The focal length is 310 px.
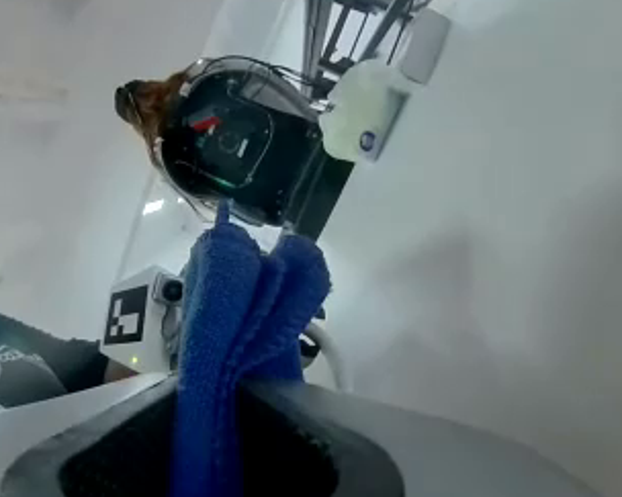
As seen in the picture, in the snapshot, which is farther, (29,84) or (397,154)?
(29,84)

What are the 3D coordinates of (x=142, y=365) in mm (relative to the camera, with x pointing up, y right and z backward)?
(-109, -145, -239)

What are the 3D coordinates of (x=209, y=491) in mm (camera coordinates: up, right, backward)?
(-82, -28, -84)

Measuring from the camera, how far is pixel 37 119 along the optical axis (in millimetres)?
2301

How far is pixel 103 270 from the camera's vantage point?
3.518 metres

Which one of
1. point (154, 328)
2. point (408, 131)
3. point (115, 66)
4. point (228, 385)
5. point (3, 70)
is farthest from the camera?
point (115, 66)

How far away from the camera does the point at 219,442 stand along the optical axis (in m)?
0.090

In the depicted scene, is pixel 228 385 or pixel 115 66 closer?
pixel 228 385

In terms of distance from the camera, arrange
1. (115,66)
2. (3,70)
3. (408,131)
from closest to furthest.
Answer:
(408,131)
(3,70)
(115,66)

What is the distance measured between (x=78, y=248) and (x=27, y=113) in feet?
6.166

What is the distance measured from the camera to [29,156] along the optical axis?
7.847ft

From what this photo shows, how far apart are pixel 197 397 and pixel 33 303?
500.8 centimetres

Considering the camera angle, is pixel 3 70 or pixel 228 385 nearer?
pixel 228 385

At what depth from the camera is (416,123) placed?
35.2 centimetres

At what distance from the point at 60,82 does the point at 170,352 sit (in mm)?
3883

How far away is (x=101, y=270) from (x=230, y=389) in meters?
4.401

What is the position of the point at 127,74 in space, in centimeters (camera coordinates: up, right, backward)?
(201.8, -197.1, -274.8)

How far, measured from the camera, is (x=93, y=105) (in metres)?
2.701

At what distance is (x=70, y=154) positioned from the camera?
2.785 metres

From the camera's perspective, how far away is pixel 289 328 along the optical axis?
109 millimetres

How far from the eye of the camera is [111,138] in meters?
2.951

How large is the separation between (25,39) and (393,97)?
11.457 ft

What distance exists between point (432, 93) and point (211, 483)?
386mm
